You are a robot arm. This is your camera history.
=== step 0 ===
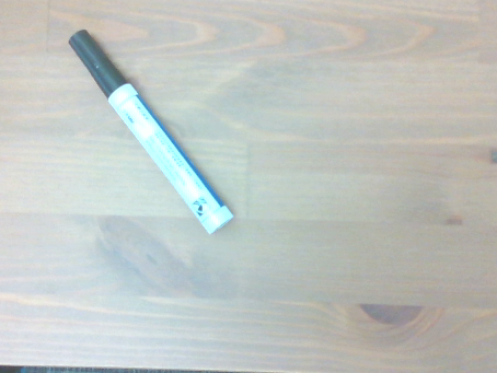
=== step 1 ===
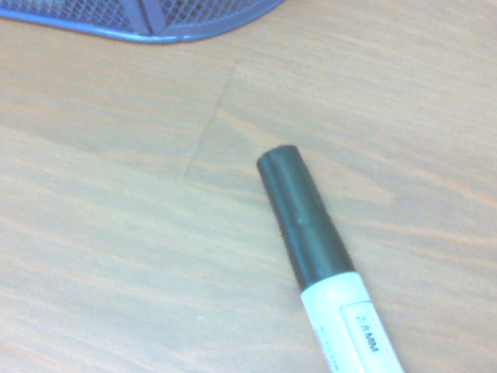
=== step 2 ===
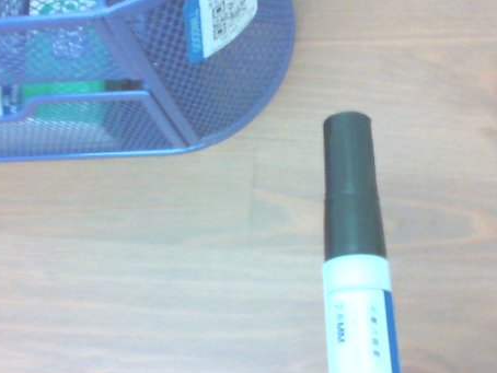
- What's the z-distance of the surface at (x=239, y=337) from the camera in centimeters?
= 26.5
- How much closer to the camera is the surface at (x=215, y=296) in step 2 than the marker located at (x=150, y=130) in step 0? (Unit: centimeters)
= 9.9
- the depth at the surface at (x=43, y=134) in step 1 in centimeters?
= 20.5
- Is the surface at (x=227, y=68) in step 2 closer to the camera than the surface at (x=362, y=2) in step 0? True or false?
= true
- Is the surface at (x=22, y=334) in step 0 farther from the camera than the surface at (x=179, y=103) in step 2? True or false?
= true
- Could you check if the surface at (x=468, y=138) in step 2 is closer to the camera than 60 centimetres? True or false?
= true
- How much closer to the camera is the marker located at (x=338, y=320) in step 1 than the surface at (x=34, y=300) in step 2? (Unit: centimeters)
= 12.2
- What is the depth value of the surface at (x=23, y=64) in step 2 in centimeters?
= 20.4
